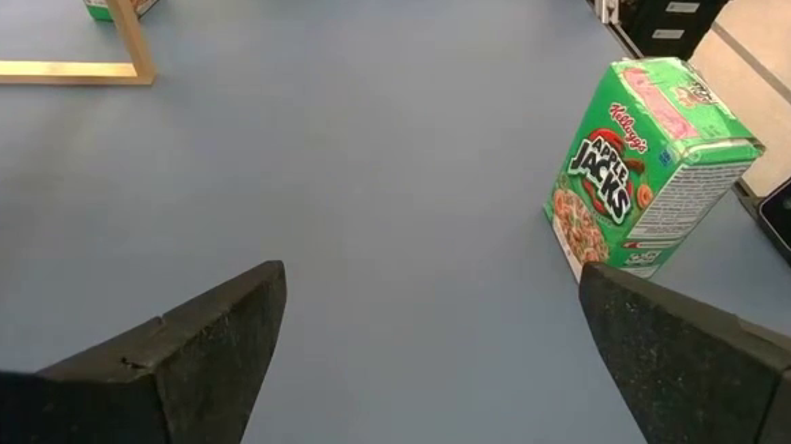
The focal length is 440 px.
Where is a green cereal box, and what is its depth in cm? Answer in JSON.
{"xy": [662, 151], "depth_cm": 19.7}
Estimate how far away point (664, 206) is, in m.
0.210
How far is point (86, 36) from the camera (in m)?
0.424
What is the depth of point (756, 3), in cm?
269.8
